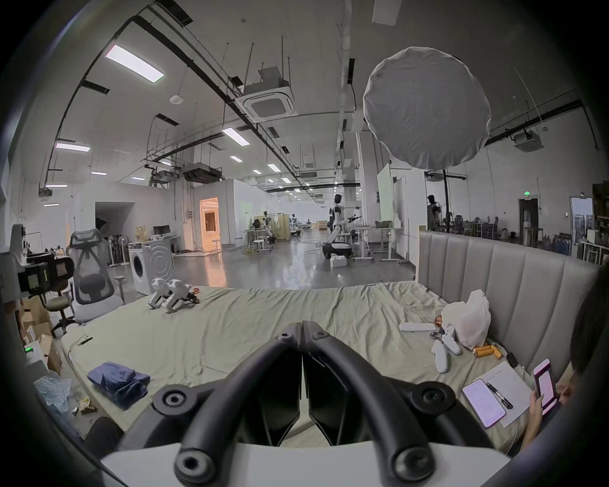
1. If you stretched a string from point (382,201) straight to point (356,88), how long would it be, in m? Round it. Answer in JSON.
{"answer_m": 3.69}
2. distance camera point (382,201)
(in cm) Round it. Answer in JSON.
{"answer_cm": 421}
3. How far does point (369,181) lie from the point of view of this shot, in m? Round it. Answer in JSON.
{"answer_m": 5.56}
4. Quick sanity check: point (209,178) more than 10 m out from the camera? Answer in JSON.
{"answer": false}
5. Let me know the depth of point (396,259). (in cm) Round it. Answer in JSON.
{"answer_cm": 359}
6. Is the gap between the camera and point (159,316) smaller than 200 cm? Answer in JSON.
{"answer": true}
